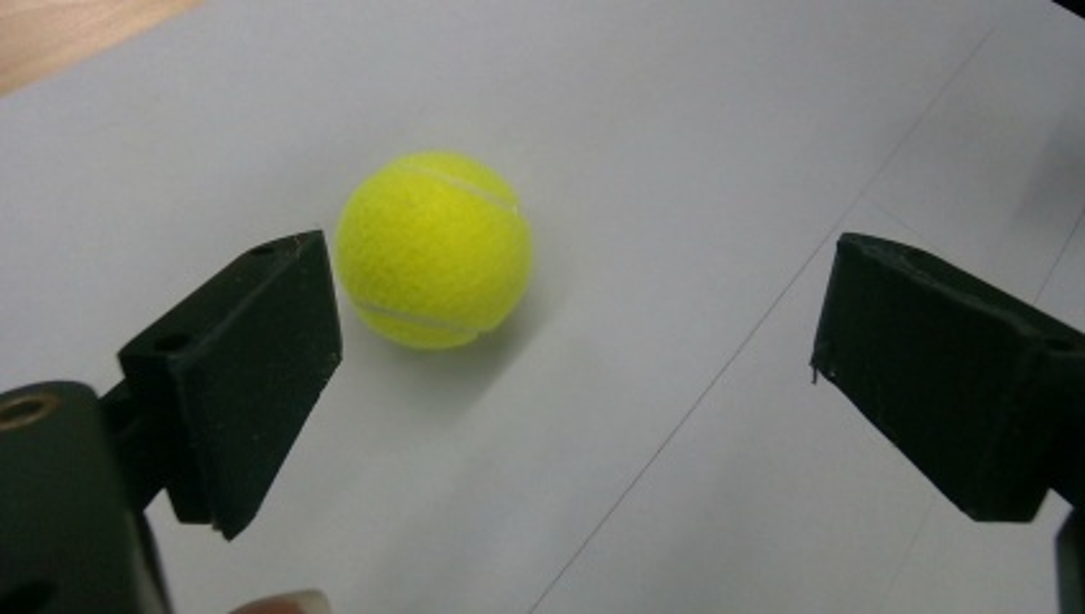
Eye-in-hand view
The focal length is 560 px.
Q: With the gripper opened to 10 centimetres, will the ball at (x=433, y=251) fit between the fingers?
A: yes
